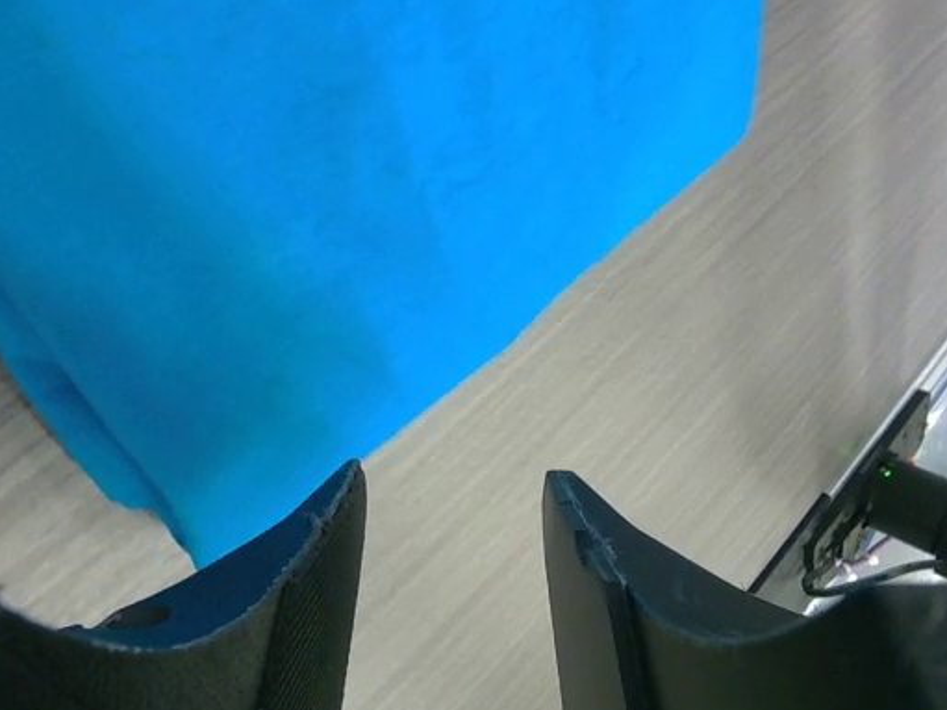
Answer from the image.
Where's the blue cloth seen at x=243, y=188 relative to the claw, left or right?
Left
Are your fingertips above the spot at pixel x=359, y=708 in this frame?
Yes
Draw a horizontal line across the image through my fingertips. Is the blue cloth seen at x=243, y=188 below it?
No
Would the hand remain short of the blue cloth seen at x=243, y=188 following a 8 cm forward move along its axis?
No
